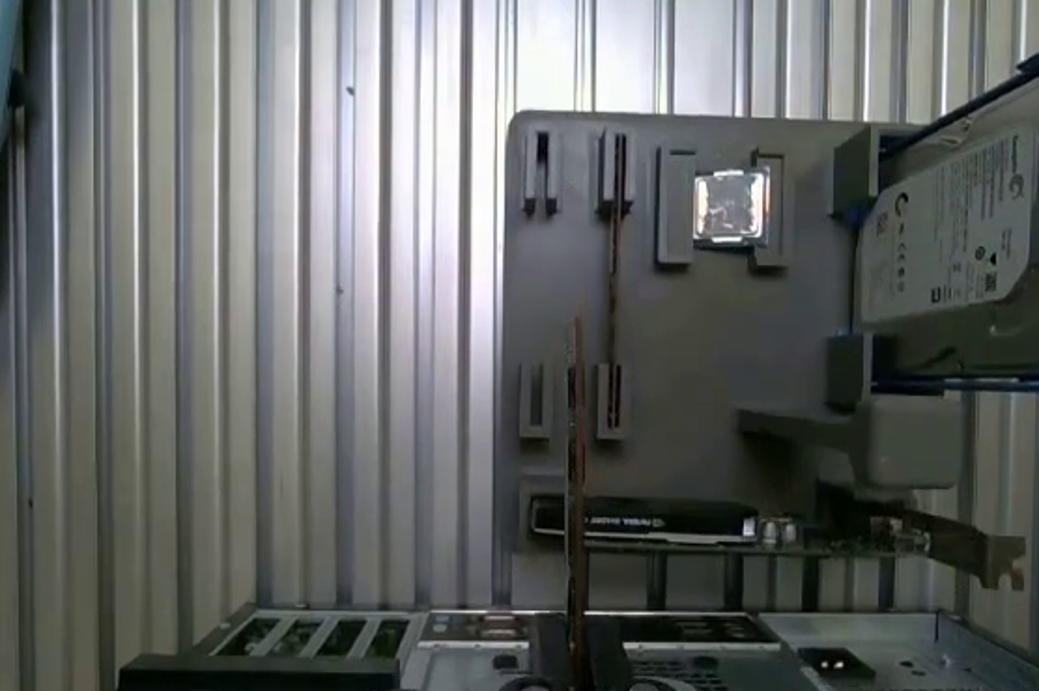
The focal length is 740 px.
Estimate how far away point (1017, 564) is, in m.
0.25
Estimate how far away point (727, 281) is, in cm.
35.9
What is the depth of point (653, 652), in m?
0.31
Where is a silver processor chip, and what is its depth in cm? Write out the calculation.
Location: (729, 197)
Edge pixels: (731, 170), (731, 245)
Apparent span = 245 - 170 = 75 px
Real span ~ 3.5 cm
Distance = focal length * real span / apparent span = 740 * 3.5 / 75 = 34.5 cm
